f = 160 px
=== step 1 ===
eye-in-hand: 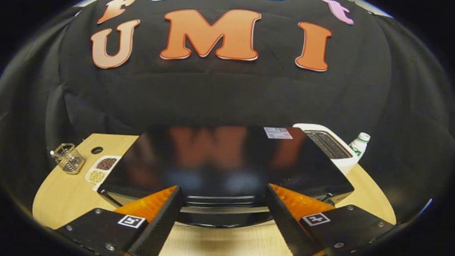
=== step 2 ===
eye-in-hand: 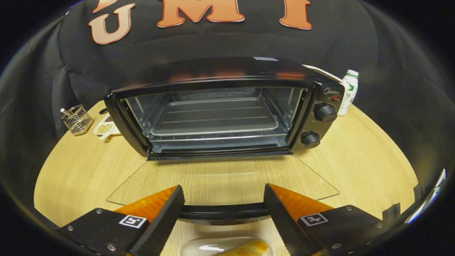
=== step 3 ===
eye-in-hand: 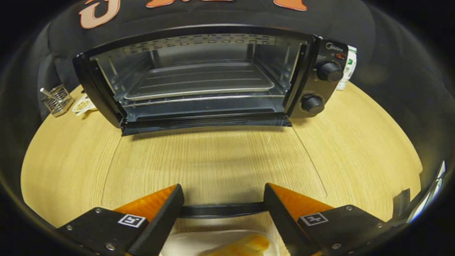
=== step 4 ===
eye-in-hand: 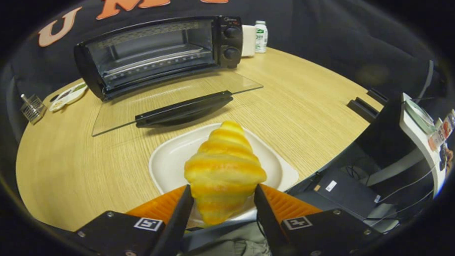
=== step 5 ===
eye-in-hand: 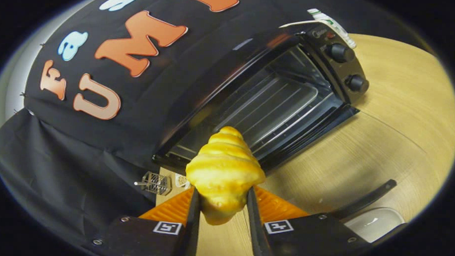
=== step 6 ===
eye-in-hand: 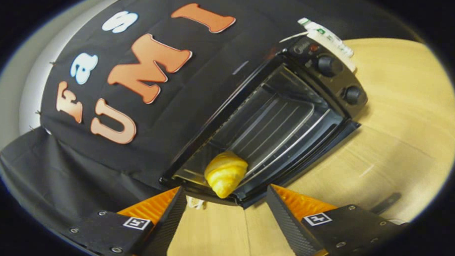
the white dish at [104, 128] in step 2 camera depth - 39 cm
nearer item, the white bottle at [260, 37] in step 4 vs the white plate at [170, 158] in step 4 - the white plate
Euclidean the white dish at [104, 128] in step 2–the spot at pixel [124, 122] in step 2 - 28 cm
